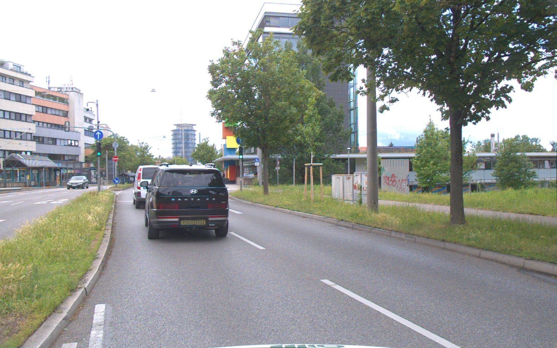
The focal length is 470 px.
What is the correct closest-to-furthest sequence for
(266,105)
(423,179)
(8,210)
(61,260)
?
1. (61,260)
2. (8,210)
3. (266,105)
4. (423,179)

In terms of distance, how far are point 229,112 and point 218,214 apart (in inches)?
710

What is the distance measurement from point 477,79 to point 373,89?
5.30 meters

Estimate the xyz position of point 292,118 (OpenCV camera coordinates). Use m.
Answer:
(0.53, -2.80, 26.18)

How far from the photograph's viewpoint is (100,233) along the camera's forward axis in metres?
10.5

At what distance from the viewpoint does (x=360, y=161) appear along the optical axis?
6686cm

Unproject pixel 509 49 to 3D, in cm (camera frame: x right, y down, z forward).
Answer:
(572, -293, 1183)

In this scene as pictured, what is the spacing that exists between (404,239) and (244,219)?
6.32m

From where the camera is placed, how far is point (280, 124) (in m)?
25.8

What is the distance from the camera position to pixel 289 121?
2961cm

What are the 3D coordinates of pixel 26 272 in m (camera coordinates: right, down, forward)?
(-3.56, 1.34, 6.50)

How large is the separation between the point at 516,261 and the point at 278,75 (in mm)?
20559

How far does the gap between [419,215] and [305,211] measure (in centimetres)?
464

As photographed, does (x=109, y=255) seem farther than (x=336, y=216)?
No

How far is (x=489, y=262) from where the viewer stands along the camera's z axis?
7.99 meters

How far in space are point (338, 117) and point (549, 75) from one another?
37.3m

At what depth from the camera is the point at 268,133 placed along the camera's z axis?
30.0m

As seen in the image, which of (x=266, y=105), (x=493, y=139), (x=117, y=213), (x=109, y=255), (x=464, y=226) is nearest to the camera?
(x=109, y=255)

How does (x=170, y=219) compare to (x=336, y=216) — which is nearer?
(x=170, y=219)

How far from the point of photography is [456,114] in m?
11.6

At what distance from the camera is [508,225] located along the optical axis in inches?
432

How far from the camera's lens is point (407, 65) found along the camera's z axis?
1252 centimetres

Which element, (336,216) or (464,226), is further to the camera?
(336,216)
